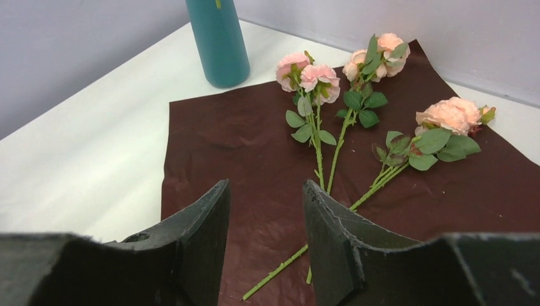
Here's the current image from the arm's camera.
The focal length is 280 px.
### Suppose the peach rose seen at column 318, row 74 stays put and the teal vase gets nudged away from it. Seen from the camera, does the teal vase slide right or left?
left

### Does a push to the left in the image carry the teal vase away from or toward the peach rose seen at column 318, row 74?
away from

### Scanning this photo from bottom to top, which do you reach first, the peach rose seen at column 318, row 74 or the teal vase?
the peach rose

### Printing this photo line by line beginning at the top, would the peach rose seen at column 318, row 74 start printing earlier than the teal vase?
no

